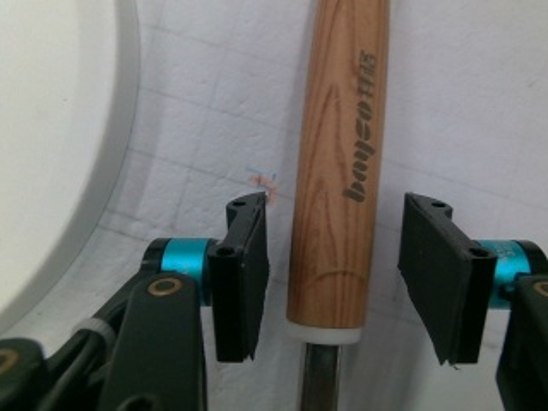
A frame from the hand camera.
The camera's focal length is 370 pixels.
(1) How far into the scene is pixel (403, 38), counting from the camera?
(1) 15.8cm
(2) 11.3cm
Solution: 2
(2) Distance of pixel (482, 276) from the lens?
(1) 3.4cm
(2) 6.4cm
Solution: 2
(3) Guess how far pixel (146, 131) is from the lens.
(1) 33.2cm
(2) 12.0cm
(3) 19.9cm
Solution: 2
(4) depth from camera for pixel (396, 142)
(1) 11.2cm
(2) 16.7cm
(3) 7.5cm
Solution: 1
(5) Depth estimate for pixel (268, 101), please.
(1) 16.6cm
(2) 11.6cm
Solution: 2
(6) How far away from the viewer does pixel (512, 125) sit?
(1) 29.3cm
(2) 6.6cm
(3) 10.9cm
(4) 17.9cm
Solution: 3
